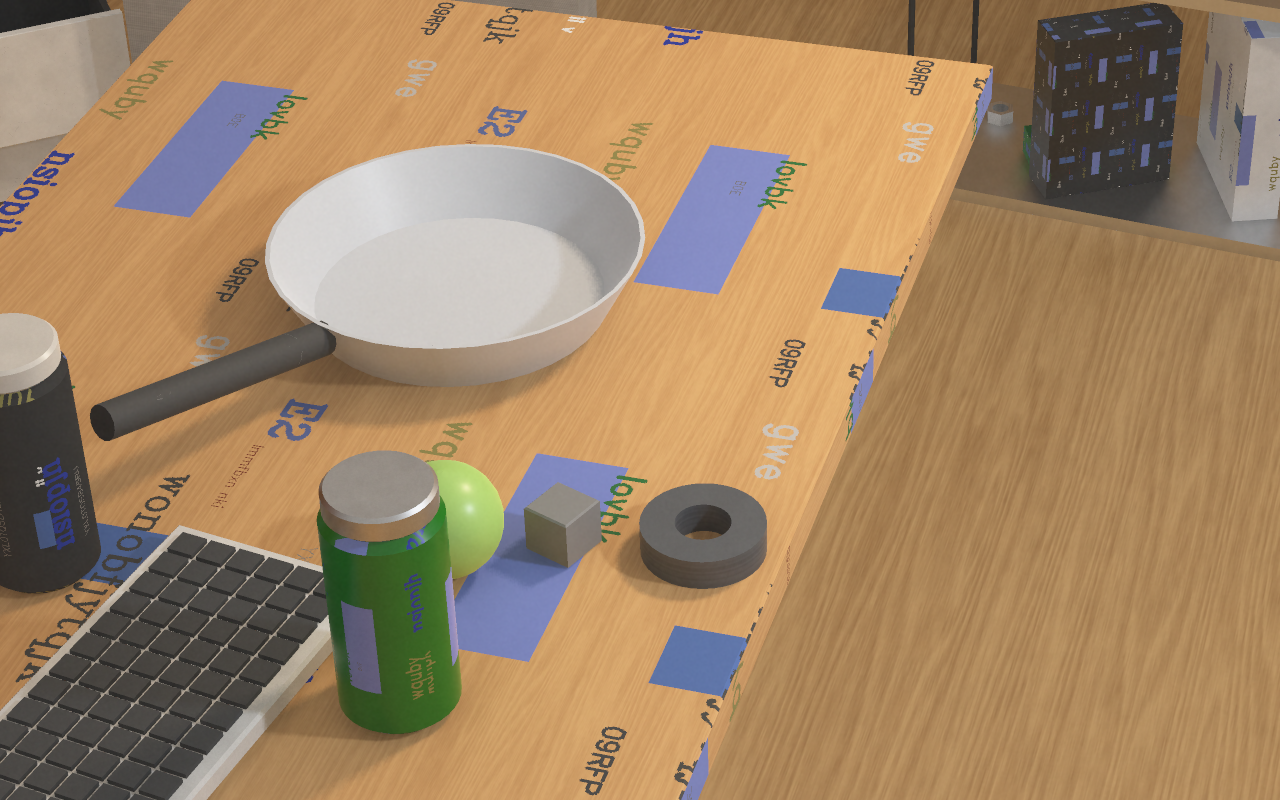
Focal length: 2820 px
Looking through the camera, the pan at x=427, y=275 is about 1.83 m away.
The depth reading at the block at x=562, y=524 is 1.57 m.
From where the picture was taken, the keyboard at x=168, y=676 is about 1.49 m away.
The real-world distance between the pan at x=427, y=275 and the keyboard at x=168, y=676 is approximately 0.42 m.
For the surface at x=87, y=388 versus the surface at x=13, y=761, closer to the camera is the surface at x=13, y=761.
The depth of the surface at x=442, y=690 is 1.47 m.
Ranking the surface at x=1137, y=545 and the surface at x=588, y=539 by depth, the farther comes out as the surface at x=1137, y=545.
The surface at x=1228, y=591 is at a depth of 2.89 m.
